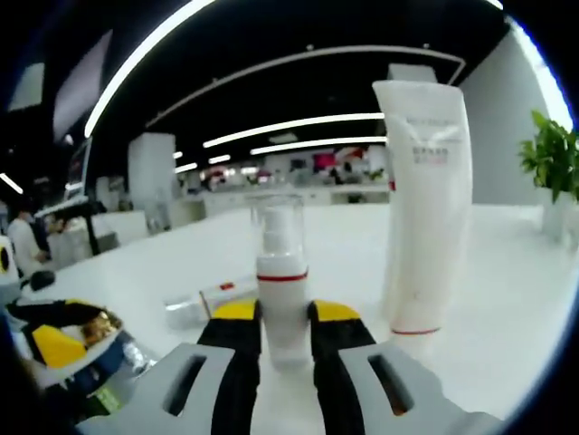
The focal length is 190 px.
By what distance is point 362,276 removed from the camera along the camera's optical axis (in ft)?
0.781

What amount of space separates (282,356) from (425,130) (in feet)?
0.531

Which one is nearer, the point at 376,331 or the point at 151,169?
the point at 376,331

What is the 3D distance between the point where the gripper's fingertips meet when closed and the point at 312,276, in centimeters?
13.4

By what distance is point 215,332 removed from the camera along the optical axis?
0.067 m

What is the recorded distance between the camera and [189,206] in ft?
10.538

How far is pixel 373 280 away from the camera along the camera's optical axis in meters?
0.223

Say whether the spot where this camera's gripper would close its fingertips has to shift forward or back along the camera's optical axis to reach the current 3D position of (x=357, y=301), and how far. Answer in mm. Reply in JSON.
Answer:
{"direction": "forward", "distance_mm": 59}

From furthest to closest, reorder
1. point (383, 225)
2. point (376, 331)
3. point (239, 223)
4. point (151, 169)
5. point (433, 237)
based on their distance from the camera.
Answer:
point (151, 169) > point (239, 223) > point (383, 225) > point (376, 331) > point (433, 237)

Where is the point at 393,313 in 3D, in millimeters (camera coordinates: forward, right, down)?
(100, 70, 63)

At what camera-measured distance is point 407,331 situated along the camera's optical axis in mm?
90

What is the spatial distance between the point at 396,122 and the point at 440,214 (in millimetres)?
52

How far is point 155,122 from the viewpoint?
3.267 metres

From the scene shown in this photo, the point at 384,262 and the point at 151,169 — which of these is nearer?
the point at 384,262

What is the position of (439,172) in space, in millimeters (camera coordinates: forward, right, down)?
(73, 76, -22)

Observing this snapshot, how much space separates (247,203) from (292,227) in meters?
2.662

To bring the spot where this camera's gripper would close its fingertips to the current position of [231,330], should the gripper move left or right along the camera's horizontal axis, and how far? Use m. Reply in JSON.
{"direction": "left", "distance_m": 0.036}

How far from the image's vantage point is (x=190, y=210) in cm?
322.3

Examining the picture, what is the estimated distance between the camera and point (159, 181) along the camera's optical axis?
3662 mm

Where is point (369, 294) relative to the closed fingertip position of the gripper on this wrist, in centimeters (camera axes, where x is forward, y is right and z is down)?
(6.8, 8.4, 3.4)

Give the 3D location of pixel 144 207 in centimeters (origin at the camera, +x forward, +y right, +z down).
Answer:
(335.0, -312.2, -18.4)

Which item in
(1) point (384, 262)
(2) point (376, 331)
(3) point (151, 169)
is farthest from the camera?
(3) point (151, 169)

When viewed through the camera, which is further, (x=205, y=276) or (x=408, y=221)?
(x=205, y=276)

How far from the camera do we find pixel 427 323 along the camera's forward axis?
3.24 inches

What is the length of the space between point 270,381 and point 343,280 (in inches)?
6.54

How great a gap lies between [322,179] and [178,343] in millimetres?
4528

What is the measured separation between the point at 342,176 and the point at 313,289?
4209mm
